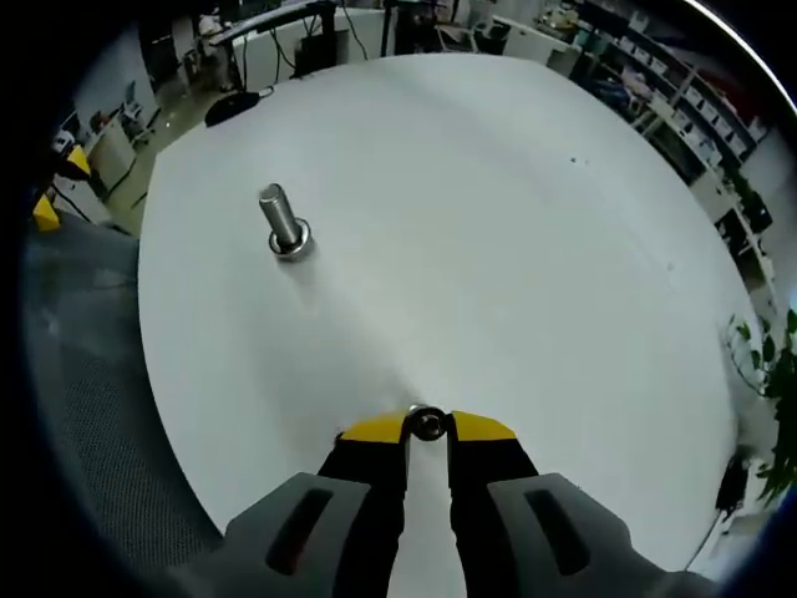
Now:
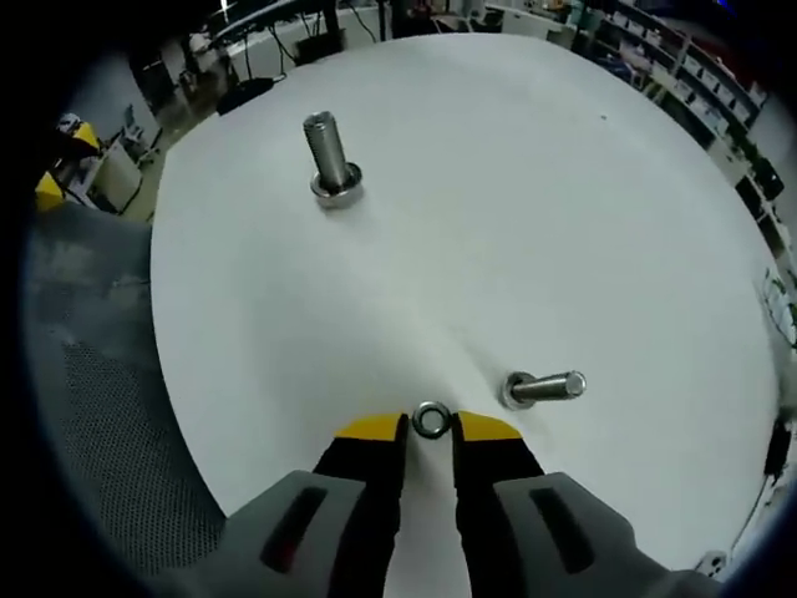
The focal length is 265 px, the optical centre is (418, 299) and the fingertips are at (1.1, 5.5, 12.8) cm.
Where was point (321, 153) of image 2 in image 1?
[275, 219]
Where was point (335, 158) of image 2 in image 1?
[287, 222]
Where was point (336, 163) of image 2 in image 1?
[288, 227]
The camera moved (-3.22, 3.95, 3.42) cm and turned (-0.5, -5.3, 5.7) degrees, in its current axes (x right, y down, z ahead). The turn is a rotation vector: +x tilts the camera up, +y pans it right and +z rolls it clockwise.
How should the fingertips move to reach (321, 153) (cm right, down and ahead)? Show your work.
In image 1: (275, 219)
Lens distortion: too large to triangulate
Depth by eye: about 13.4 cm
Right of the camera: about -5.8 cm
Down from the camera: about -8.8 cm
From the fingertips = (right, down, depth) - fingertips = (-5.8, -8.8, 13.4) - (1.1, 5.5, 12.8) = (-6.9, -14.3, 0.6) cm
Between the fingers? no
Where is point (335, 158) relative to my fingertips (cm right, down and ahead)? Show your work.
In image 1: (287, 222)
Lens distortion: too large to triangulate
Depth by eye: about 14.1 cm
Right of the camera: about -5.1 cm
Down from the camera: about -8.7 cm
From the fingertips = (right, down, depth) - fingertips = (-5.1, -8.7, 14.1) - (1.1, 5.5, 12.8) = (-6.2, -14.2, 1.3) cm
Between the fingers? no
